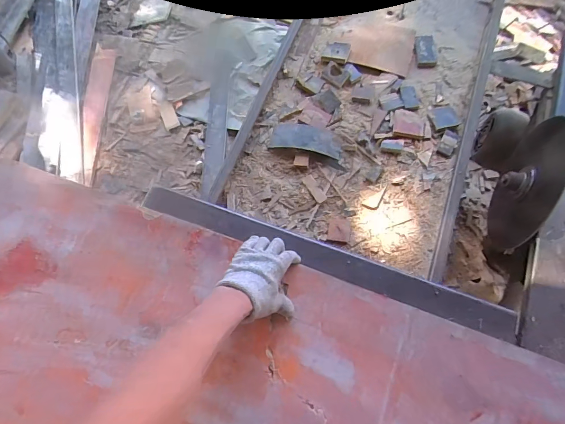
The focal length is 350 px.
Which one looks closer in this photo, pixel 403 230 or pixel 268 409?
pixel 268 409

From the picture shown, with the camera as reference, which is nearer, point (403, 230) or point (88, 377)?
point (88, 377)

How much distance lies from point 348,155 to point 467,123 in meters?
0.271

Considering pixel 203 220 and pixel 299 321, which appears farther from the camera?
pixel 203 220

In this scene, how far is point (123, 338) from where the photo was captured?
1.963 ft

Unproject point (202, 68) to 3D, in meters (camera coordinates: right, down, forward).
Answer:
(-0.370, -0.665, 1.617)

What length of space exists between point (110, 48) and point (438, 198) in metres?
1.719

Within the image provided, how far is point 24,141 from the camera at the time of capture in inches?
59.51

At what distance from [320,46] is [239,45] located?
85.8 centimetres

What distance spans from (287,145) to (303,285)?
1.106 feet

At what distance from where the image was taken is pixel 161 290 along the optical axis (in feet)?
2.041

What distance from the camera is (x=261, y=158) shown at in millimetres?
793

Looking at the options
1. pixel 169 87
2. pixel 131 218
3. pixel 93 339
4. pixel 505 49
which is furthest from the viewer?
pixel 169 87

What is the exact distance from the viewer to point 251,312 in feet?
1.573

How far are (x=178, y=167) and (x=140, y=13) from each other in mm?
1032

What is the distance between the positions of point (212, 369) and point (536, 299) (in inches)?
22.02

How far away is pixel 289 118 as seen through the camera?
812 mm

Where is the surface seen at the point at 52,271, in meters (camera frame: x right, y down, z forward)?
(-0.425, 0.111, 0.645)

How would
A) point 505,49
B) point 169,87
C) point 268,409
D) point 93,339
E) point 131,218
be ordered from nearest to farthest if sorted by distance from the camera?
1. point 268,409
2. point 93,339
3. point 131,218
4. point 505,49
5. point 169,87

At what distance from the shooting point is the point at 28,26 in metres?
1.736

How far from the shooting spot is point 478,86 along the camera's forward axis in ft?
2.583

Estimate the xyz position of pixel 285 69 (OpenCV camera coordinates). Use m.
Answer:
(0.006, -0.346, 0.844)

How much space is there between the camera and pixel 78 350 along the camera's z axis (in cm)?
59.5
